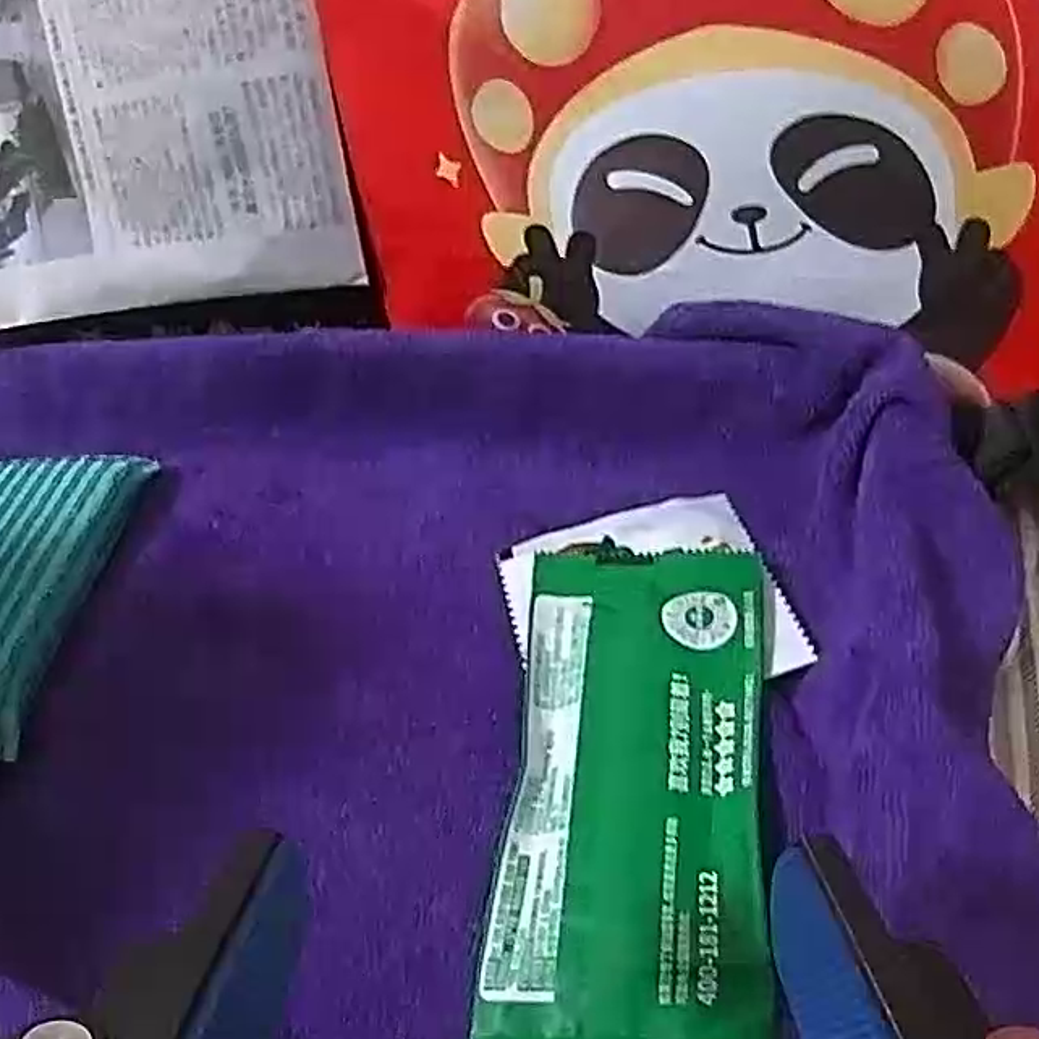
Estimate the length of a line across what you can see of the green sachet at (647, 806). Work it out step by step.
Actual span ≈ 5.1 cm
Edge pixels: (510, 804), (764, 809)
Span in pixels = sqrt((764 - 510)^2 + (809 - 804)^2) = 254 px
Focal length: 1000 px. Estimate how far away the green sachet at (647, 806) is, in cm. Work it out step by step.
Depth = focal length * actual span / span in pixels = 1000 * 5.1 / 254 = 20.1 cm
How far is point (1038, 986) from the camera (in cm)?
13.7
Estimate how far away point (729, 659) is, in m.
0.216
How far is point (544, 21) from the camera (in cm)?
22.0
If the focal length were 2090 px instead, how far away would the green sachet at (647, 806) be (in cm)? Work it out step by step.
Depth = focal length * actual span / span in pixels = 2090 * 5.1 / 254 = 42.0 cm
